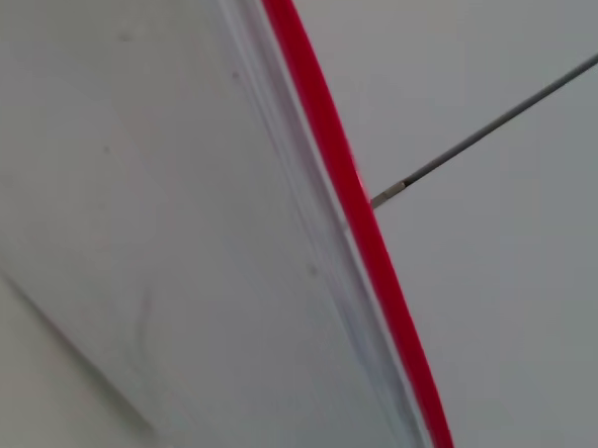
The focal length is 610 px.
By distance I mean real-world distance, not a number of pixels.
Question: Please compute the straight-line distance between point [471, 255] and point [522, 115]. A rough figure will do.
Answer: Around 0.07 meters, point to point.

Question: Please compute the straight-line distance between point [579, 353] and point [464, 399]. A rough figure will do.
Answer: Around 0.06 meters, point to point.

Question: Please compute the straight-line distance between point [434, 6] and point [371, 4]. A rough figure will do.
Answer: Around 0.04 meters, point to point.

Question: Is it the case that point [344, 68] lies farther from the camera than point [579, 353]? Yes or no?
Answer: Yes

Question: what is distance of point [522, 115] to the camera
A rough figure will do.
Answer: Approximately 0.30 meters.

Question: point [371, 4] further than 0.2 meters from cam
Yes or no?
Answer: Yes

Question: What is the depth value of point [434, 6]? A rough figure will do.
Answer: Close to 0.32 meters.

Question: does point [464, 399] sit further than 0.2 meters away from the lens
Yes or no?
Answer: Yes

